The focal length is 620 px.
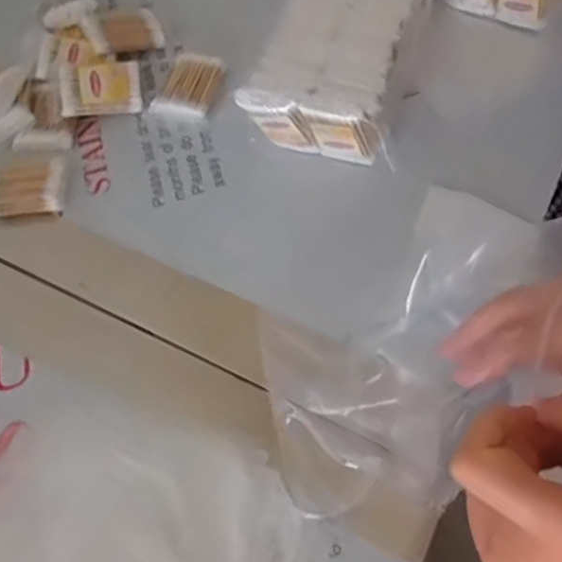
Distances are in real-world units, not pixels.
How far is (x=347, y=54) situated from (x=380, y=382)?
0.27 metres

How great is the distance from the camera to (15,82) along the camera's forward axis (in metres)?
0.63

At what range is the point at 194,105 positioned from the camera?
592mm

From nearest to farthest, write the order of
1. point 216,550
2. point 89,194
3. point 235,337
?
point 216,550, point 235,337, point 89,194

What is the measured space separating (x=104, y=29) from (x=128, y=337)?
0.33 meters

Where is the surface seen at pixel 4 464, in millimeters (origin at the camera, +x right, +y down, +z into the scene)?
(-198, 130, 494)

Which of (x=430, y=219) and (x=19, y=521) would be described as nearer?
(x=19, y=521)

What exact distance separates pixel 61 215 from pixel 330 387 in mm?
296

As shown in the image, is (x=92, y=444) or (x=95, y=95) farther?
(x=95, y=95)

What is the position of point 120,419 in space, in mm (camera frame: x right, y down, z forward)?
(-115, 100, 485)

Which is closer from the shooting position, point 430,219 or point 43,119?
point 430,219

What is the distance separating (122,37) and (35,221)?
0.692ft

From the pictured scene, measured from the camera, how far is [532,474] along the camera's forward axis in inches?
9.04

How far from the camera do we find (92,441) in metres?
0.48

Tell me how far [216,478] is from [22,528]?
13.5 centimetres

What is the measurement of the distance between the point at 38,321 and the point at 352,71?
331 mm

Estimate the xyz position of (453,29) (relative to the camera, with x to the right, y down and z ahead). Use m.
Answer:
(0.180, -0.262, 0.616)

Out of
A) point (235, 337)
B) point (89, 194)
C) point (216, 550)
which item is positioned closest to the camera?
point (216, 550)

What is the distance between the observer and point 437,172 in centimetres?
54.0

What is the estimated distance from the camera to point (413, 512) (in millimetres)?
429

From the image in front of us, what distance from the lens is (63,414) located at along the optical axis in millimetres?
498

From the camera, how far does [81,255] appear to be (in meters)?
0.56

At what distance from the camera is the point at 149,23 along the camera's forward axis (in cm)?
65.2
